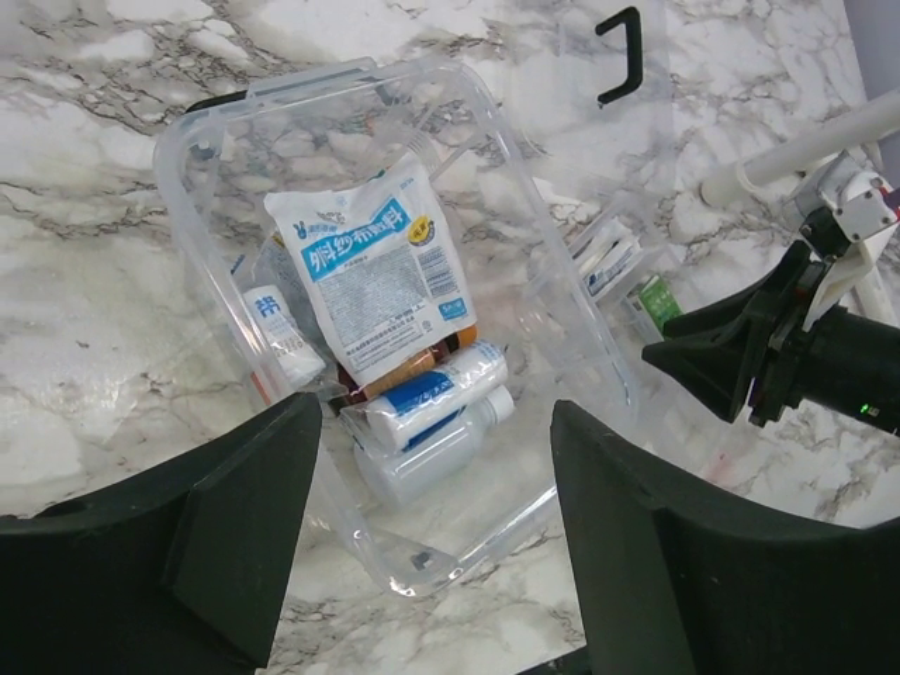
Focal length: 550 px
(1) How far do I shift left or right to line up with the medicine kit seen at x=383, y=266?
Solution: left 32 mm
(2) How much more must the gripper move forward for its fingers to be level with the medicine kit seen at x=383, y=266?
Solution: 146 mm
